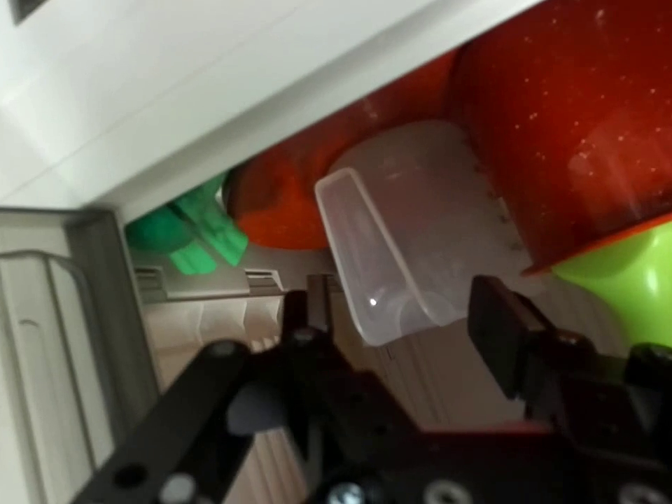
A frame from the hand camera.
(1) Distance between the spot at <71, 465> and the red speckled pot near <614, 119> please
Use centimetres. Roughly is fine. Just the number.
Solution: 16
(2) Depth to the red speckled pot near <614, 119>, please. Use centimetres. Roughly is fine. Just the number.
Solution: 15
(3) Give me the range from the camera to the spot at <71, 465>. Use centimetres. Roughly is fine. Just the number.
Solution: 11
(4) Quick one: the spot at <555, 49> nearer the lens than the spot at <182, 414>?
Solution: nope
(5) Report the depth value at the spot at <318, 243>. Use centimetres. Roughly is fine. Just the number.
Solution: 30
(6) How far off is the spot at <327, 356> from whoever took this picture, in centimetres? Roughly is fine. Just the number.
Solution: 12
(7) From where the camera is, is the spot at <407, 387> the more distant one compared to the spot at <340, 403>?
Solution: yep
